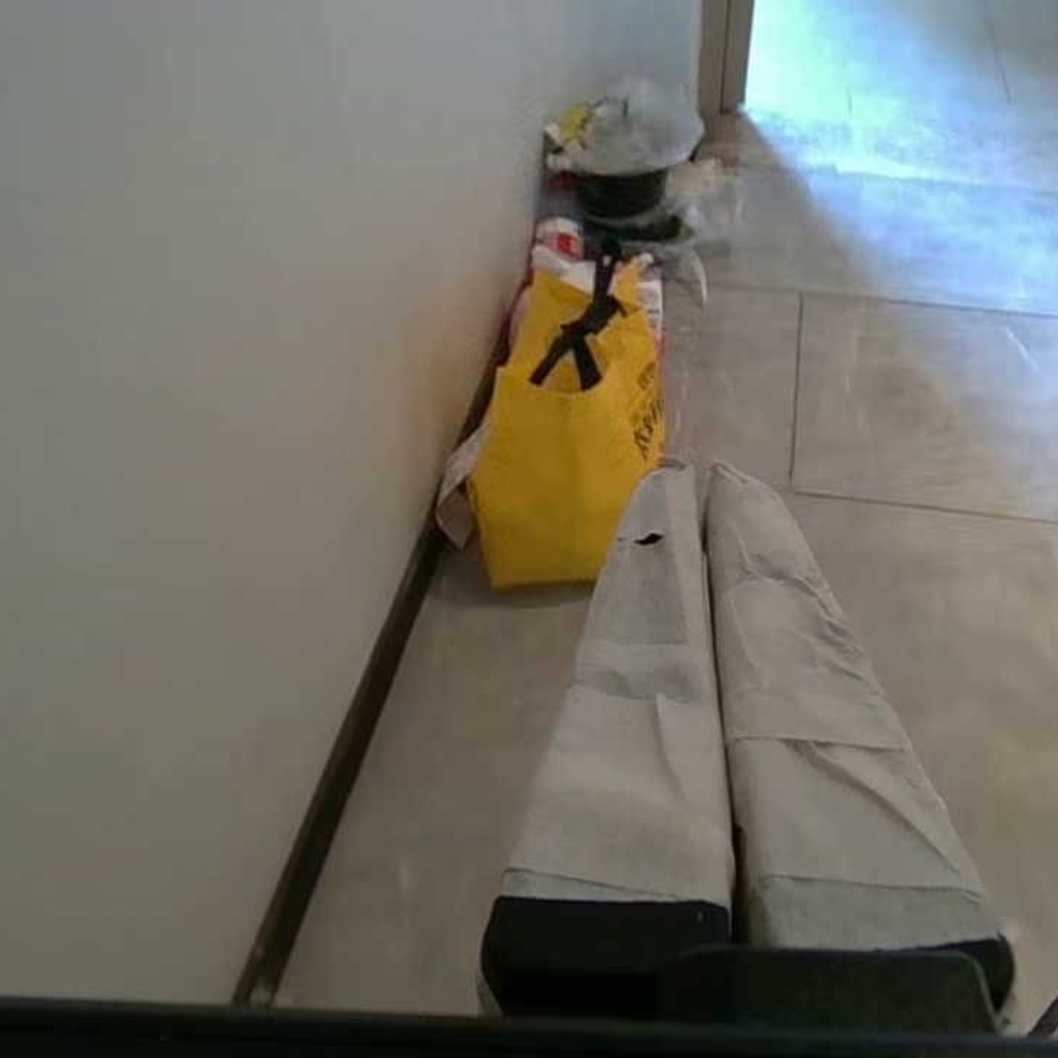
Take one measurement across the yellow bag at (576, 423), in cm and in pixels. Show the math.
Actual span ≈ 29.1 cm
Edges: (535, 583), (610, 292)
Apparent span = √((610 - 535)² + (583 - 292)²) = 301 px
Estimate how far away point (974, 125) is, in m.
1.741
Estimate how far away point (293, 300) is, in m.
0.643
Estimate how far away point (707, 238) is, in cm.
136.6
